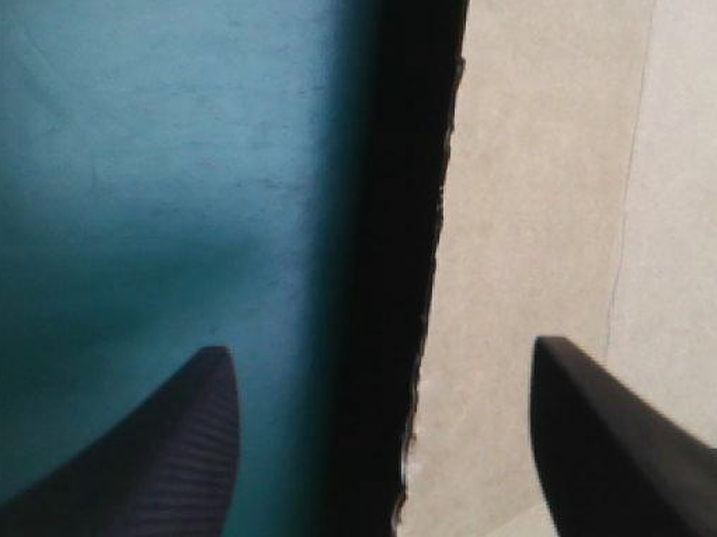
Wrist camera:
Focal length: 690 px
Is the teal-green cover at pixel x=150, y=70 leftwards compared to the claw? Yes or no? Yes.
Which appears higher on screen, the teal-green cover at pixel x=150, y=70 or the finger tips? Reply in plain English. In the picture, the teal-green cover at pixel x=150, y=70 appears higher than the finger tips.
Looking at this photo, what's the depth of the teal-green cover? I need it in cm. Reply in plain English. In camera coordinates, the teal-green cover has a depth of 13.4 cm.
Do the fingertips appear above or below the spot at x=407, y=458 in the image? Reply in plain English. The fingertips appear above the spot at x=407, y=458 in the image.
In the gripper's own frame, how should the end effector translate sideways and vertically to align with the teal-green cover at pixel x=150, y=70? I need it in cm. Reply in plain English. Aligning the claw with the teal-green cover at pixel x=150, y=70 in the end effector's frame takes 4.5 cm left and 5.0 cm up.
